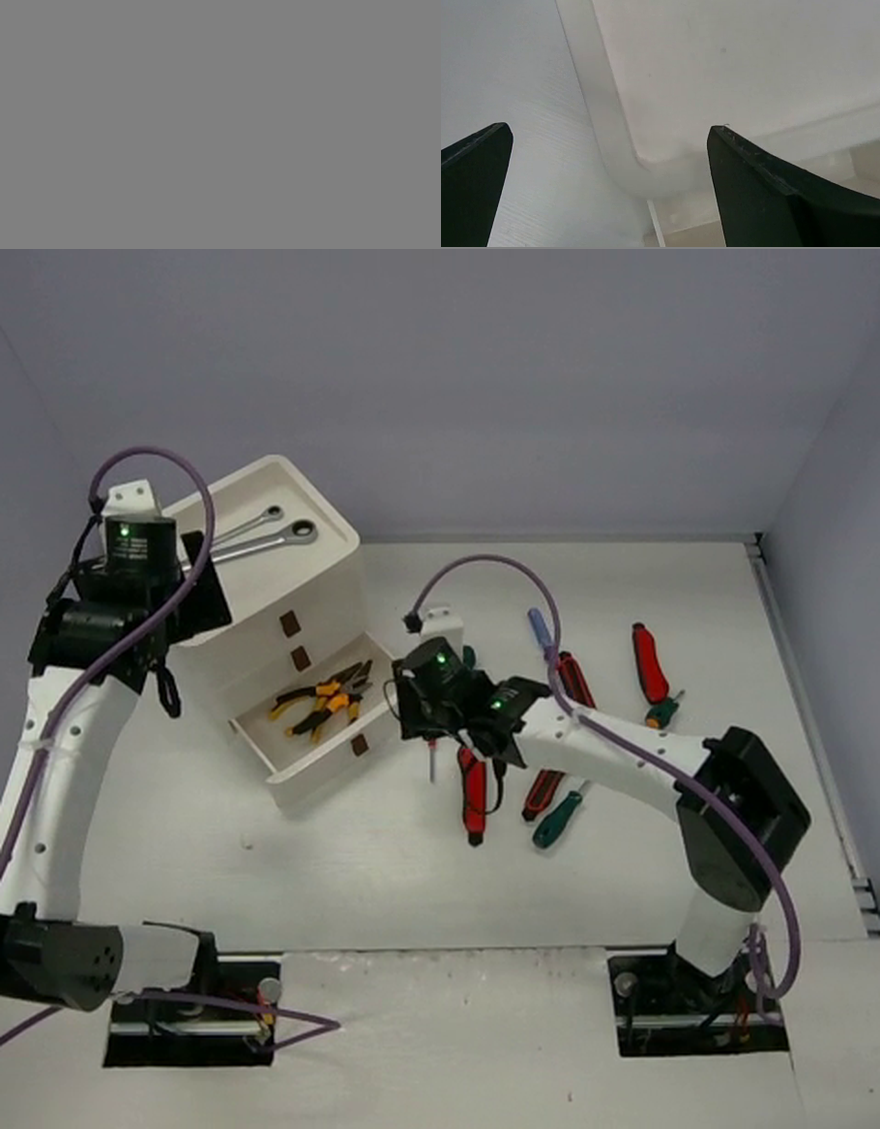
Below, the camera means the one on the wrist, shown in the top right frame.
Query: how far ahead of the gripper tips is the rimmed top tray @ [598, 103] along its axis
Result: 21 millimetres
